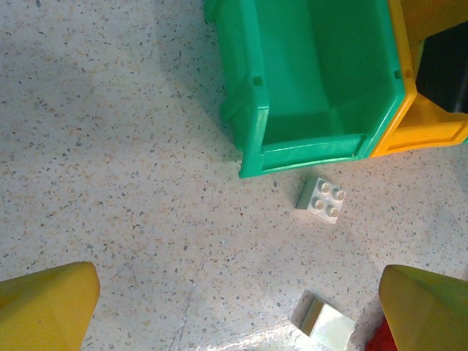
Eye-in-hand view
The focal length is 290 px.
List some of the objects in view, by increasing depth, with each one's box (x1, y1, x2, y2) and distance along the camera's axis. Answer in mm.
black plastic part: [416, 22, 468, 113], 195 mm
white toy brick: [296, 177, 346, 224], 248 mm
green plastic bin: [205, 0, 405, 178], 274 mm

